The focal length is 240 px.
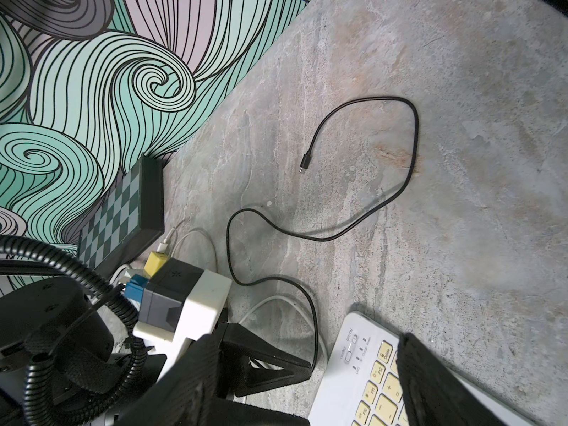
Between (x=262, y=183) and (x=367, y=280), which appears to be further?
(x=262, y=183)

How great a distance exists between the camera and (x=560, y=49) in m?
0.167

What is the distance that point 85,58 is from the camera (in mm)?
409

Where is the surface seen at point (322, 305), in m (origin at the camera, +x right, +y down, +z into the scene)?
(0.042, 0.089, 0.247)

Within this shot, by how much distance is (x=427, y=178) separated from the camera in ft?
0.682

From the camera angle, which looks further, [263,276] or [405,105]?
[263,276]

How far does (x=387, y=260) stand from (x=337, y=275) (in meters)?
0.052

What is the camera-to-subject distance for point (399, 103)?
0.238 m

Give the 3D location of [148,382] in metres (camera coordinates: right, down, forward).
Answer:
(-0.103, 0.122, 0.193)

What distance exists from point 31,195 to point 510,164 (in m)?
0.854

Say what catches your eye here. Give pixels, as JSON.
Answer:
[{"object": "black cable", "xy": [415, 147]}]

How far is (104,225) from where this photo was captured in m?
0.608

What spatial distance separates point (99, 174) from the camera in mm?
592

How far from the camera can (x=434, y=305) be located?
7.32 inches

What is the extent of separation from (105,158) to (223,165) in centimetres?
33.2

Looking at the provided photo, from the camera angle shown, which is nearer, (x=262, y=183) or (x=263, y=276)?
(x=263, y=276)

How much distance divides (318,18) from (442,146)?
10.31 inches

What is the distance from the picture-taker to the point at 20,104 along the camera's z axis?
1.441ft
